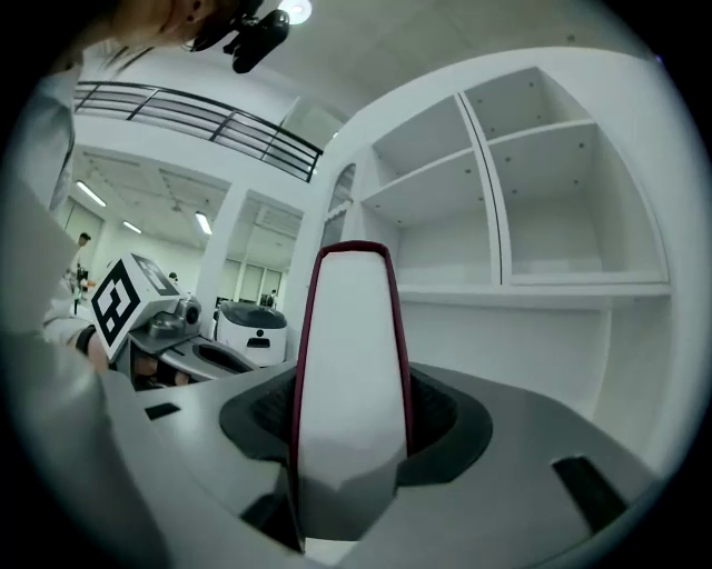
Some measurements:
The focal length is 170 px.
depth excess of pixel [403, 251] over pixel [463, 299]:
34.4 cm
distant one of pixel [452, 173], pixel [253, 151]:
Pixel [253, 151]
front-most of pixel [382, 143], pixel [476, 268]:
Pixel [476, 268]
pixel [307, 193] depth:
213.4 cm
